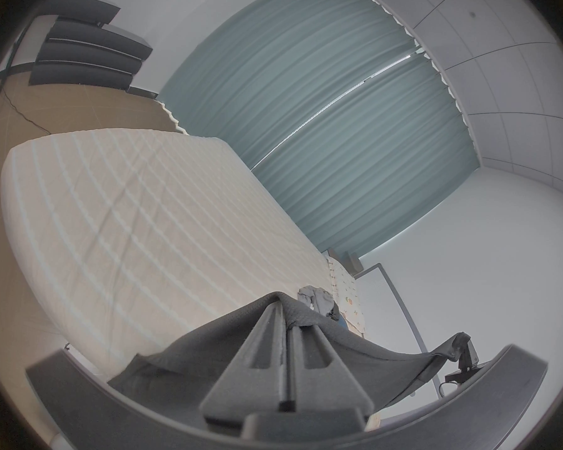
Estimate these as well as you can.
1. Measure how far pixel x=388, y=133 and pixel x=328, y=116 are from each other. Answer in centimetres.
Straight line: 66.8 cm.
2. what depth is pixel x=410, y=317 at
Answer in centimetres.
Pixel x=410, y=317 sits about 95.5 cm away.
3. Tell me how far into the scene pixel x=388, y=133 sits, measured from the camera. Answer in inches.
Roughly 53.0 in from the viewpoint.
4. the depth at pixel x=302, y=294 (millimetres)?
813 mm, roughly.
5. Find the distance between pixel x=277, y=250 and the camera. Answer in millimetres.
Pixel x=277, y=250 sits about 941 mm away.
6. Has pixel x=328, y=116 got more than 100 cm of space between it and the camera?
Yes
